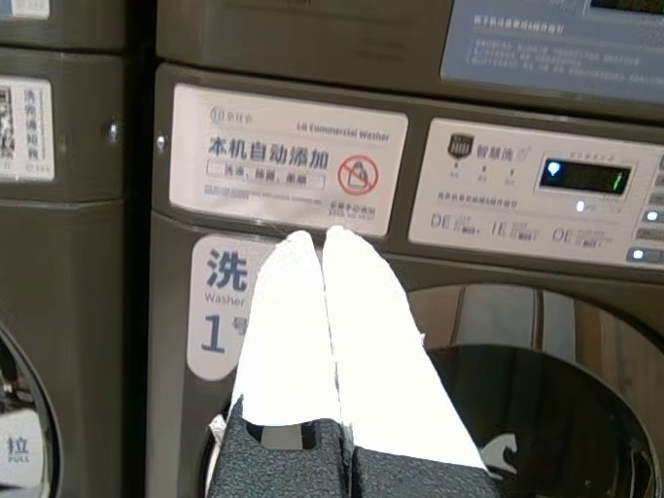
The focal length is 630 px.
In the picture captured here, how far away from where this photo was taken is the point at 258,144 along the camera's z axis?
52.0 centimetres

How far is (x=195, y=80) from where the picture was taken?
50.7 centimetres

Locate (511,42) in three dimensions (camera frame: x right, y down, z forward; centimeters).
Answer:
(13.1, -15.2, 49.0)

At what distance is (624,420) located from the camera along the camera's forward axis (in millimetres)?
657

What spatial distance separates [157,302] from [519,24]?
1.279 feet

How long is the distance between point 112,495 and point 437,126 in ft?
1.807

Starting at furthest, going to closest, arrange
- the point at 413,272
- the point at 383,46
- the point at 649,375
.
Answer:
the point at 649,375, the point at 413,272, the point at 383,46

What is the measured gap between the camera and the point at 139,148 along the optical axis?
583mm

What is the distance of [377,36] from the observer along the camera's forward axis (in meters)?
0.487

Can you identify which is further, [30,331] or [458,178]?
[30,331]

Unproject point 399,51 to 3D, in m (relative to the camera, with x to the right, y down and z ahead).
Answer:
(0.049, -0.149, 0.491)

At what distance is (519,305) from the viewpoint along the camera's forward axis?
23.04 inches

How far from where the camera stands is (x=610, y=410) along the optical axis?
65.3 cm

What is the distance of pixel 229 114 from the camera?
0.513 metres

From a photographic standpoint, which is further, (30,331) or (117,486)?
(117,486)

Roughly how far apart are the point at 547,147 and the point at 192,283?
0.319m

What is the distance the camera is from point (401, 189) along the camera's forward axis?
531 millimetres

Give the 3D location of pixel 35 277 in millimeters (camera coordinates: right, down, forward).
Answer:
(-282, 27, 577)

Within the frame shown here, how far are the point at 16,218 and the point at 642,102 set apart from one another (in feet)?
1.741

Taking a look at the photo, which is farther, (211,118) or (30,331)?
(30,331)

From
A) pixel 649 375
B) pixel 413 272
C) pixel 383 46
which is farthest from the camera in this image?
pixel 649 375

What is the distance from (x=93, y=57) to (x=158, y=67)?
56 mm

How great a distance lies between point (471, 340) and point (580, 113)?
0.218 m
